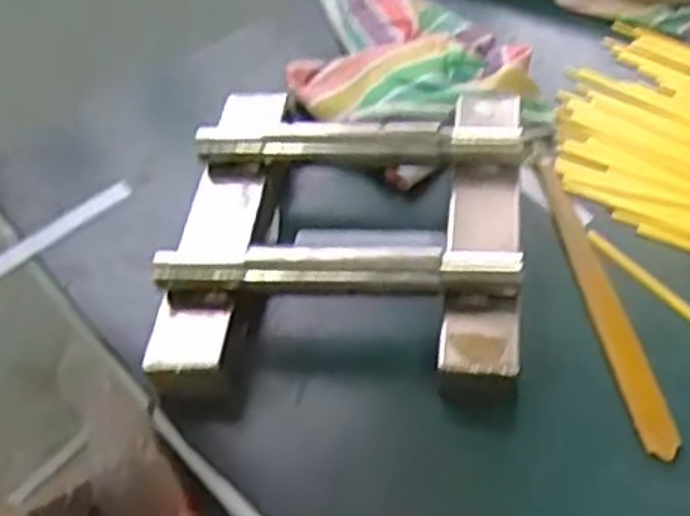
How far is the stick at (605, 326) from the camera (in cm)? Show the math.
Opposite edges: (546, 155), (669, 463)
Actual size ≈ 17.3 cm
Size in pixels = √((669 - 546)² + (463 - 155)²) = 332 px
Focal length ≈ 860 px
Distance = focal length · actual size / size in pixels = 860 · 17.3 / 332 = 44.8 cm
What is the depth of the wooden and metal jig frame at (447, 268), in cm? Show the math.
Opposite edges: (154, 254), (522, 254)
Actual size ≈ 19.8 cm
Size in pixels = 522 - 154 = 368 px
Distance = focal length · actual size / size in pixels = 860 · 19.8 / 368 = 46.3 cm
